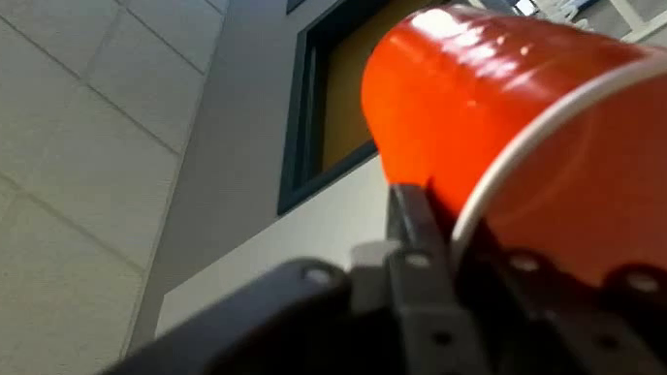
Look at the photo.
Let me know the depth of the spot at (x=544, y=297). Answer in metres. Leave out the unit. 0.12
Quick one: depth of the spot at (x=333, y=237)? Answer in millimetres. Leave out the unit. 1404
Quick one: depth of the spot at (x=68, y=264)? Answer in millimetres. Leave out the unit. 2212
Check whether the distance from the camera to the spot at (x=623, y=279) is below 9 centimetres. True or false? false
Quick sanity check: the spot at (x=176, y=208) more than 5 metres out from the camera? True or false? false
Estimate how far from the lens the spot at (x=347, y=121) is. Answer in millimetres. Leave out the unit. 3027
